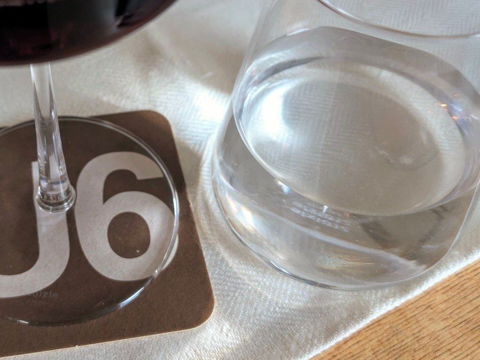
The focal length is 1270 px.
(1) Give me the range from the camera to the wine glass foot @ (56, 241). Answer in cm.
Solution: 42.6 centimetres
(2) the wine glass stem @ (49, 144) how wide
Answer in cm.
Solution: 0.8 centimetres
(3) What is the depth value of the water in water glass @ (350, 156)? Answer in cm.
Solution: 41.8 centimetres
